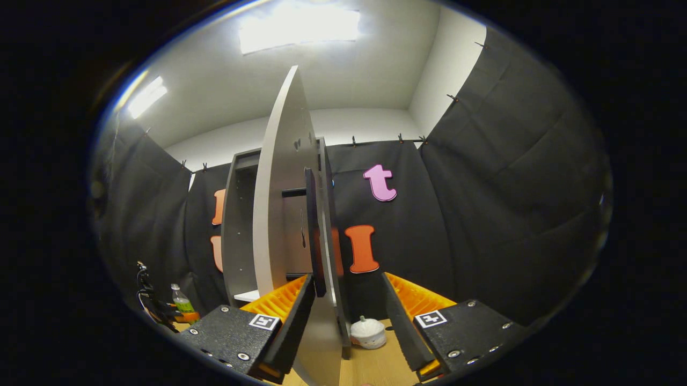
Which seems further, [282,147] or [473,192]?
[473,192]

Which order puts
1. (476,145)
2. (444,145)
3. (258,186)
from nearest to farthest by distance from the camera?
1. (258,186)
2. (476,145)
3. (444,145)

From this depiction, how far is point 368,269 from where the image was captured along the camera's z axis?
71.9 cm

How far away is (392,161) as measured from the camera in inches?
38.17

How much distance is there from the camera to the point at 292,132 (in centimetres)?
23.3

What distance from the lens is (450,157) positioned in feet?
2.716

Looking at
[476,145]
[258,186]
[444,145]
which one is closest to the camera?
[258,186]

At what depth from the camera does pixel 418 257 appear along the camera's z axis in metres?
0.740

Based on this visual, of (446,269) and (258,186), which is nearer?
(258,186)

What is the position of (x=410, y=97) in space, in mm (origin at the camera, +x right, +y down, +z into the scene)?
(878, -1499, 1803)

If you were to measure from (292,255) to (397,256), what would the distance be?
0.706 meters

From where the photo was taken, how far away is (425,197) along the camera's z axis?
87.5cm

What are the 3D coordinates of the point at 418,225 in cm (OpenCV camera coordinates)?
(37.5, 16.2, 80.9)

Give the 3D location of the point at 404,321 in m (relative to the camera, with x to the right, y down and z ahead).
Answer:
(0.033, 0.077, 0.066)

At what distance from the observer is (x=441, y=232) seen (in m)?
0.790

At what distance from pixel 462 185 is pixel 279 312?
0.953 meters

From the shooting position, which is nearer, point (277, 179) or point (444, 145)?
point (277, 179)

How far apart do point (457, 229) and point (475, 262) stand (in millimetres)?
231

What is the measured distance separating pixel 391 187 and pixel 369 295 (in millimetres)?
629

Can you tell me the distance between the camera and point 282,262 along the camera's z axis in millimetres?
133

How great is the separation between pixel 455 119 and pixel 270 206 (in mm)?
1043

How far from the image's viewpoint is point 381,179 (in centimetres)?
90.4

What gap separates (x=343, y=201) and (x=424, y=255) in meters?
0.512
